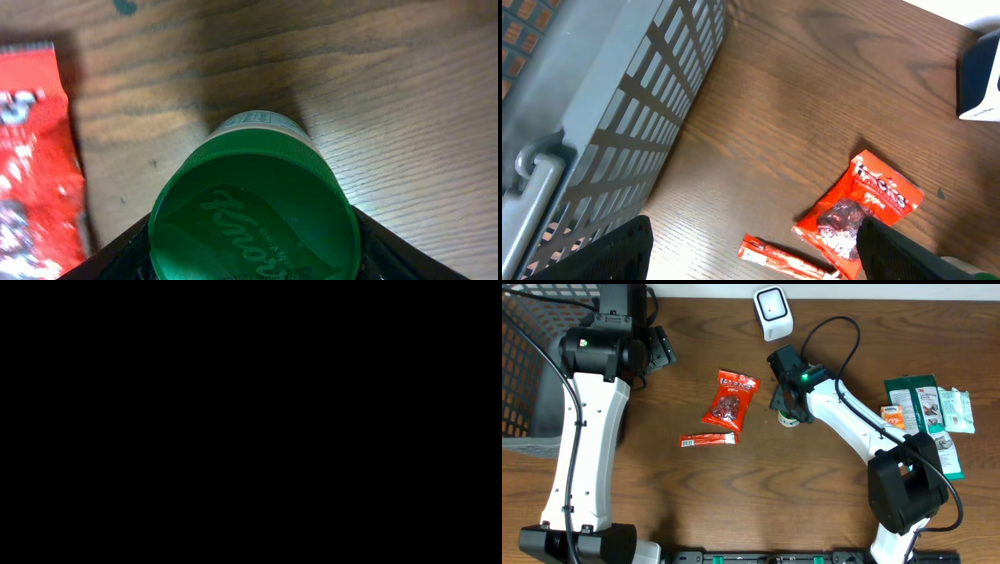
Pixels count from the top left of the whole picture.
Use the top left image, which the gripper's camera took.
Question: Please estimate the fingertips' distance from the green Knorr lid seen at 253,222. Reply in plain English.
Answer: The green Knorr lid seen at 253,222 lies roughly 21 millimetres from the fingertips.

